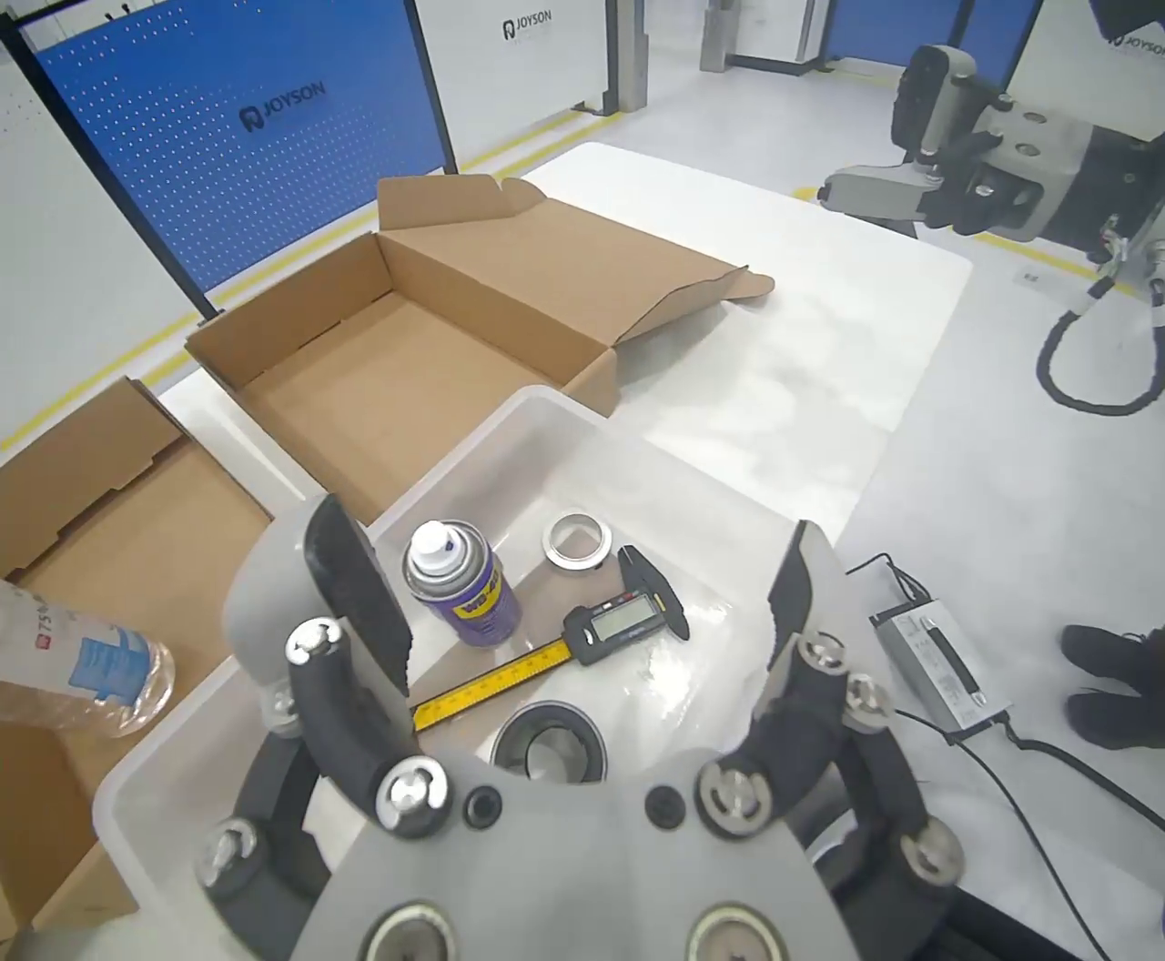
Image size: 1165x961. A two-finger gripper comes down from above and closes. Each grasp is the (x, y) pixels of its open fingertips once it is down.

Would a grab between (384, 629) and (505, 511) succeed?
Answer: Yes

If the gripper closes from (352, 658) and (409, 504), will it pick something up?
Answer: No

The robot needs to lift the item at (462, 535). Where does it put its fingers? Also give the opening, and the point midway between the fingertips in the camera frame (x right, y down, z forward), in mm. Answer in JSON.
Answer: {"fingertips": [[396, 613], [506, 532]], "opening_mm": 66, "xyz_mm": [-60, 36, 218]}

